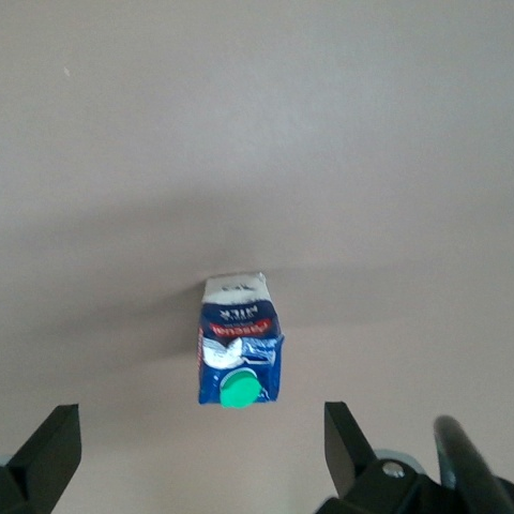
Let's figure out how wide the green cap at (240, 390) is. (Unit: m) No need to be exact. Digits only.
=> 0.03
What's the z-distance of the green cap at (240, 390) from the camera? (Unit: m) No need to be exact. Digits only.
=> 0.34
